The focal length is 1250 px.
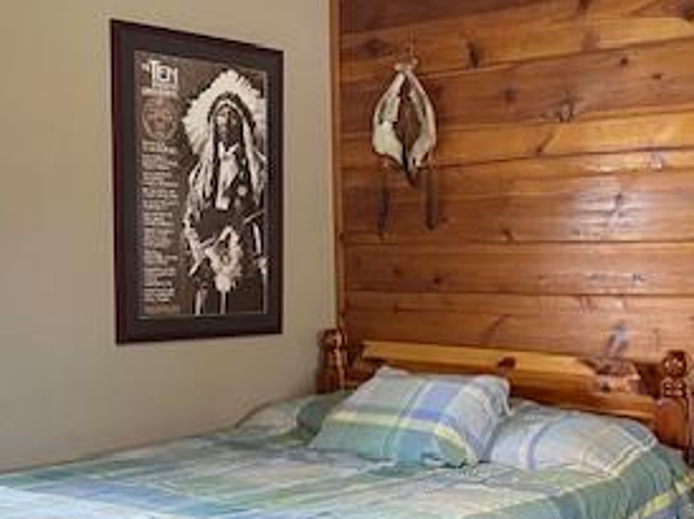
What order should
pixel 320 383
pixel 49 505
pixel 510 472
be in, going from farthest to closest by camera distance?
pixel 320 383, pixel 510 472, pixel 49 505

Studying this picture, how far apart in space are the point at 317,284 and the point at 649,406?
1456mm

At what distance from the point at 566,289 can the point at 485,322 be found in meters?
0.36

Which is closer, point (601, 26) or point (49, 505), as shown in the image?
point (49, 505)

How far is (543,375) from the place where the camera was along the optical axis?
4.23m

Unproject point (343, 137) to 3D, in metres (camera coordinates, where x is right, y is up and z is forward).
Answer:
(-0.01, 0.46, 4.87)

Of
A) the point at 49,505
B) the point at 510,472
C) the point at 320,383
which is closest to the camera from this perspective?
the point at 49,505

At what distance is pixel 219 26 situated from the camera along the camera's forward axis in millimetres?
4467

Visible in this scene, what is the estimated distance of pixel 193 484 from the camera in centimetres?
344

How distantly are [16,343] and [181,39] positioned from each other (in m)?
1.18

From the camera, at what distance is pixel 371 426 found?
3934mm

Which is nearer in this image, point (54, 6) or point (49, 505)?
point (49, 505)

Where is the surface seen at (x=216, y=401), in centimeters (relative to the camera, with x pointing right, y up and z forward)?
(-47, -51, 448)

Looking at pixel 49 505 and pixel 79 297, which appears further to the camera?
pixel 79 297

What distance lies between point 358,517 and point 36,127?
1702 millimetres

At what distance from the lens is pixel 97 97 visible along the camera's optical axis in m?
4.08

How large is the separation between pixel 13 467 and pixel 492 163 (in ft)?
6.24

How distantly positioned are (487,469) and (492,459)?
3.8 inches

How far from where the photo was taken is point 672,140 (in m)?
3.96

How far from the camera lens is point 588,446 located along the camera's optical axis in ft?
11.9

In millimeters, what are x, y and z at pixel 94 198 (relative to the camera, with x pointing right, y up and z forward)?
(-805, 191, 4078)

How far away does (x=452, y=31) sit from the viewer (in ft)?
14.9

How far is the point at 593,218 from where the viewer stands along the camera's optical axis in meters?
4.14
